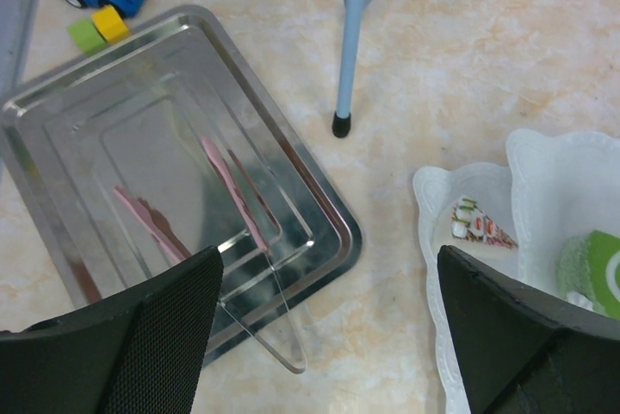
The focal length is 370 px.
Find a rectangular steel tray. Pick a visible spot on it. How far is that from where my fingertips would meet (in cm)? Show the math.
Where the fingertips would meet: pixel (329, 255), depth ≈ 14.9 cm
Rectangular steel tray: pixel (96, 127), depth ≈ 38.8 cm
Forward = object depth - fingertip depth = 38.8 - 14.9 = 23.9 cm
Right of the fingertips ≈ -24.5 cm
Down from the fingertips ≈ -10.3 cm
Total distance = √(forward² + right² + down²) = √(23.9² + (-24.5)² + (-10.3)²) = 35.7 cm
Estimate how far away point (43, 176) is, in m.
0.374
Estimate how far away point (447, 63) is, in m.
0.417
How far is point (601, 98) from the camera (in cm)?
41.0
